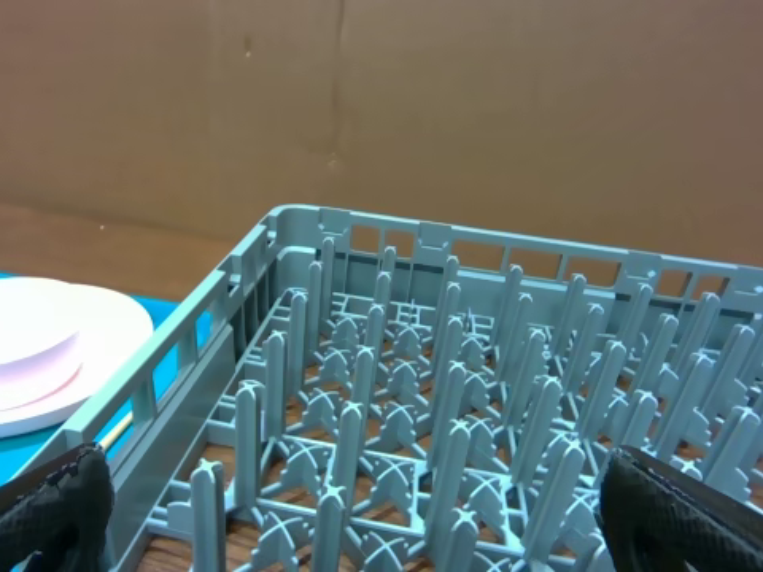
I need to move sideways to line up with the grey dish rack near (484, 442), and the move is 3.2 in right.
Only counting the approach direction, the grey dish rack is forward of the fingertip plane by 7.4 in.
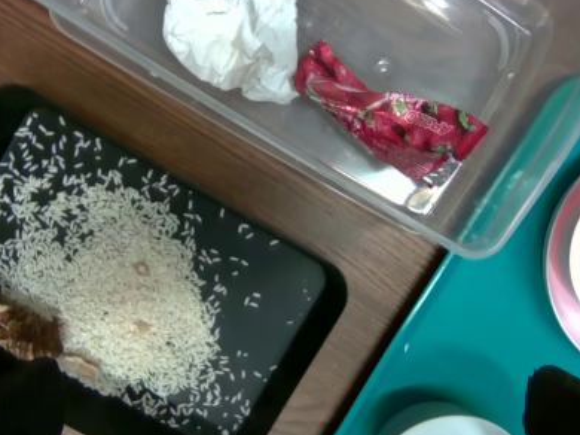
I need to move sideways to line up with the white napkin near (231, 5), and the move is 1.6 in left.
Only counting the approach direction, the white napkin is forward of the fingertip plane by 10.3 in.
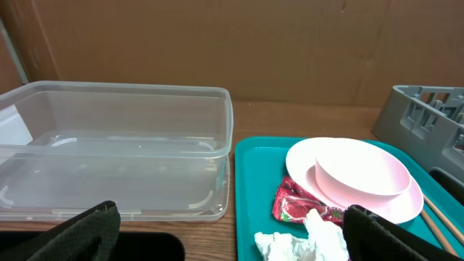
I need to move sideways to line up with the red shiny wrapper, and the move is 3.0 in right.
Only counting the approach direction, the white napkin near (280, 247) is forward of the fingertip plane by 3.4 in.
